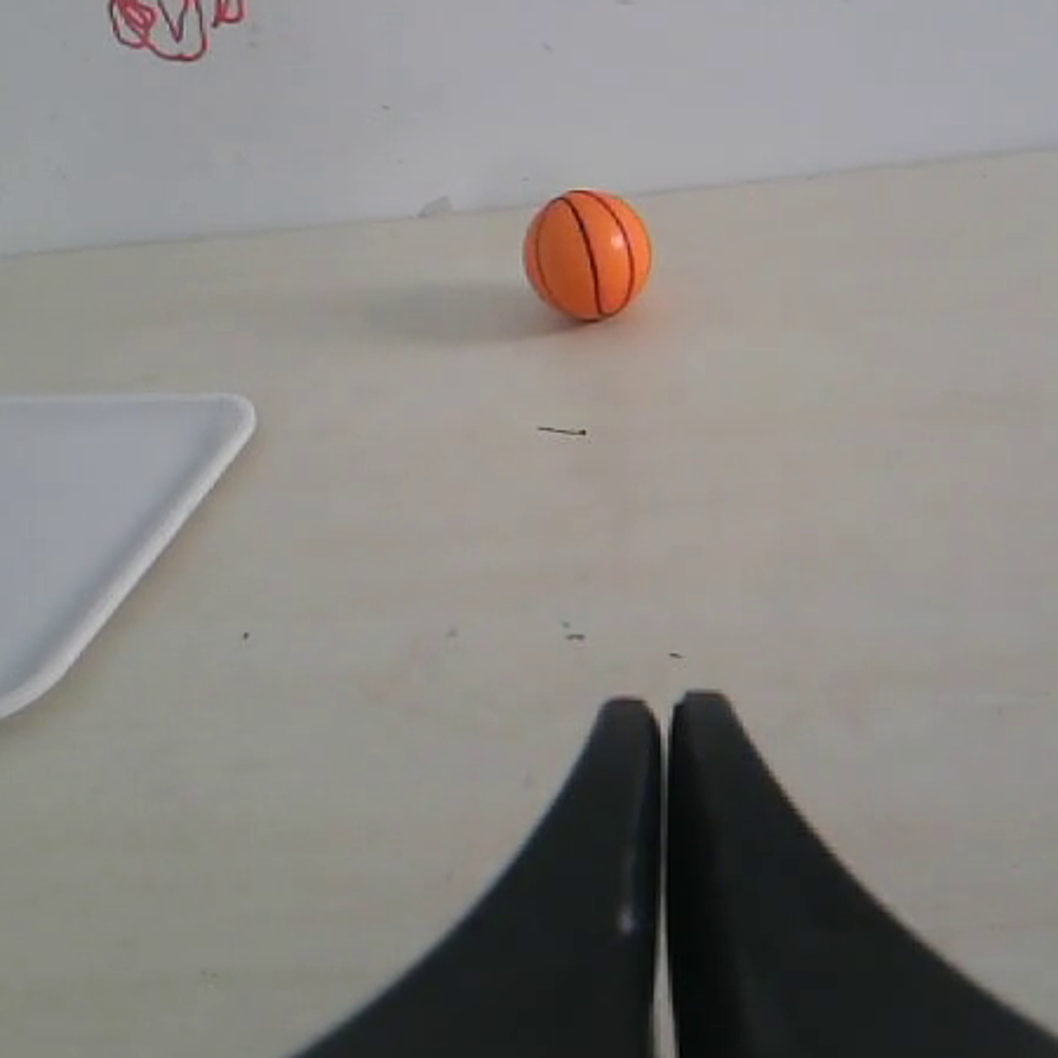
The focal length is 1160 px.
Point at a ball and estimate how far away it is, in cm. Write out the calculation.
Pixel: (591, 252)
Edge pixels: (523, 256), (652, 256)
Span in the image = 652 − 523 = 129 px
True span ≈ 5.9 cm
Depth = focal length × true span / span in the image = 1160 × 5.9 / 129 = 53.1 cm
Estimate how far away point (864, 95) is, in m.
0.638
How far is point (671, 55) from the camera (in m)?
0.630
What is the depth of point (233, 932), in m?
0.296
